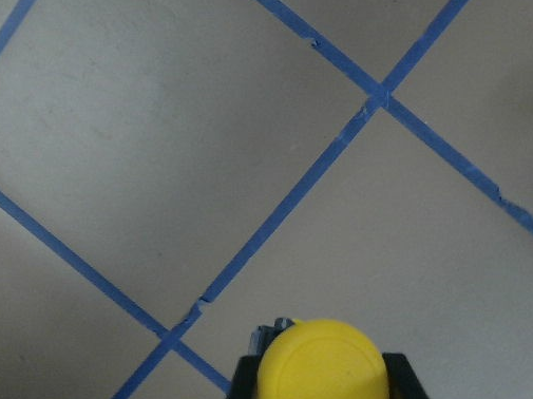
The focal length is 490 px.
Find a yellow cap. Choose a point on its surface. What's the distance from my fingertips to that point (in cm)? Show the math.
Where the fingertips would meet: pixel (320, 384), depth ≈ 16.0 cm
Yellow cap: pixel (322, 374), depth ≈ 14.3 cm
Ahead = object depth - fingertip depth = 14.3 - 16.0 = -1.7 cm
Right of the fingertips ≈ -0.1 cm
Down from the fingertips ≈ -0.9 cm
Distance = √(ahead² + right² + down²) = √((-1.7)² + (-0.1)² + (-0.9)²) = 1.9 cm
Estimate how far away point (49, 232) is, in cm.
38.1
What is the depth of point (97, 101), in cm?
36.1
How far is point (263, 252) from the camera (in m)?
0.366
